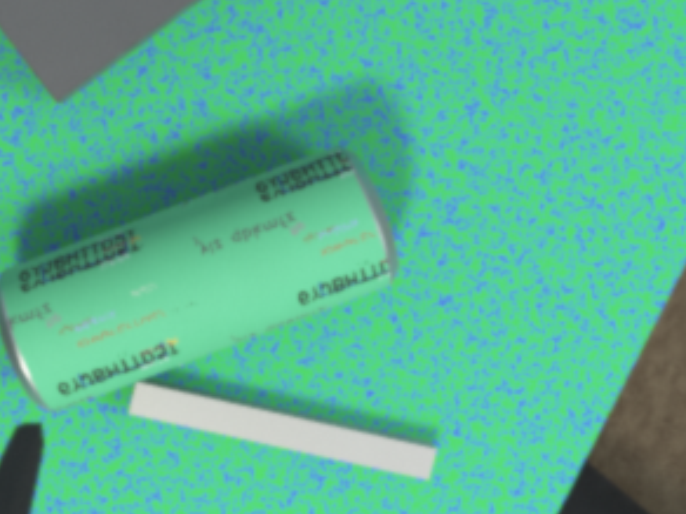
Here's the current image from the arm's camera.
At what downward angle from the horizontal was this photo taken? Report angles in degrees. 78 degrees.
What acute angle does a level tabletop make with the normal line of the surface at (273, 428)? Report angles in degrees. 89 degrees.
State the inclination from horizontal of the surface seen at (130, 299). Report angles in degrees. 11 degrees.
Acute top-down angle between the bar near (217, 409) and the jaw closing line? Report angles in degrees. 14 degrees.
